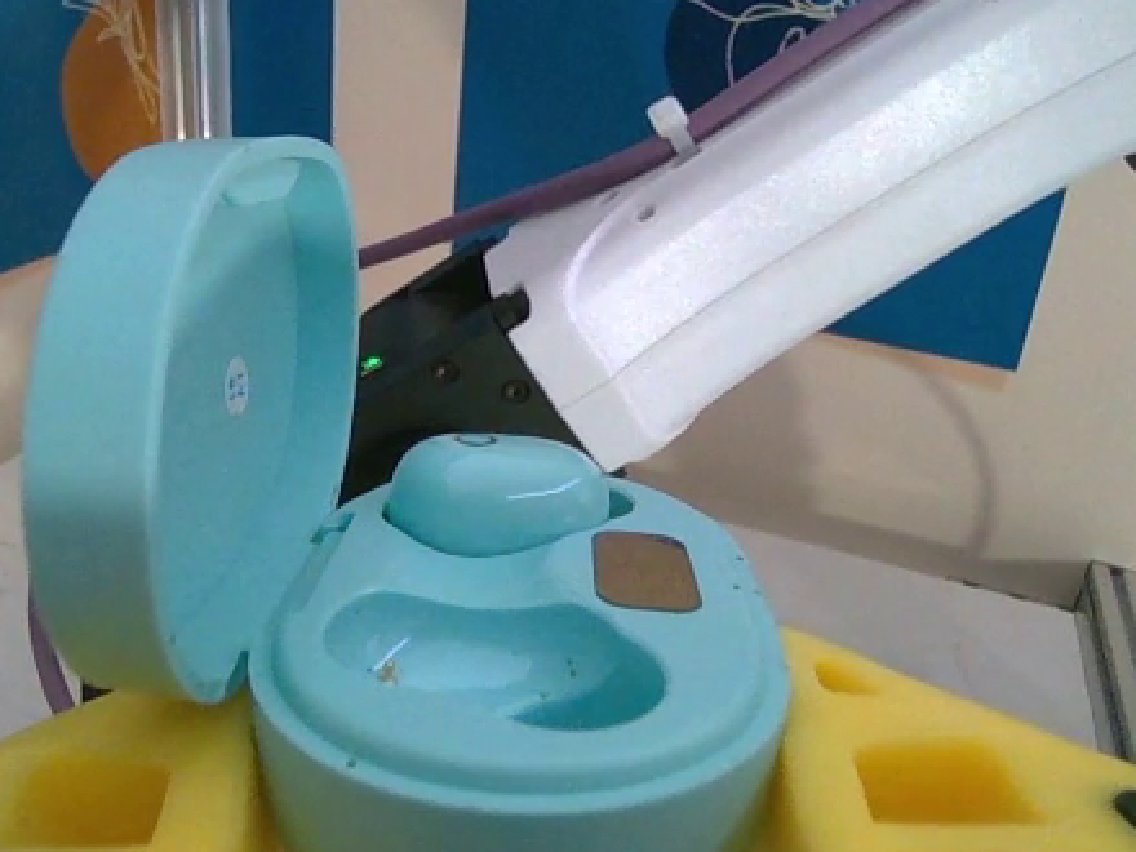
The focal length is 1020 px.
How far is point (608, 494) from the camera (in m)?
0.09
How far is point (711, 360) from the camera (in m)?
0.24
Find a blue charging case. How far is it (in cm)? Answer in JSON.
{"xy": [509, 659], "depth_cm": 7.5}
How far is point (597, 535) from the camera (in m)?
0.09
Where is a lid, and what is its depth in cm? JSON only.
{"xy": [192, 383], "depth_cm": 7.6}
